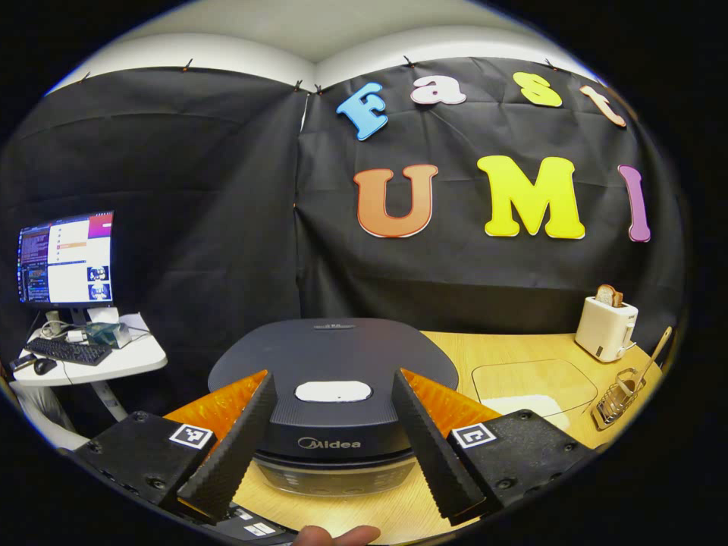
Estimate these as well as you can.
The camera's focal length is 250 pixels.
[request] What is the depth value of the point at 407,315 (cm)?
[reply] 75.8 centimeters
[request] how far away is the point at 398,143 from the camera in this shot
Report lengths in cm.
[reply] 73.8 centimeters
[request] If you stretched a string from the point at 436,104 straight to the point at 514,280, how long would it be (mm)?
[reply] 714 millimeters
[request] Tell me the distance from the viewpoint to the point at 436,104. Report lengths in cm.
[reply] 62.6 centimeters
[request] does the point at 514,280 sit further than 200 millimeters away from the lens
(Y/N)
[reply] Y
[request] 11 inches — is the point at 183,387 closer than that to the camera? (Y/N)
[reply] N
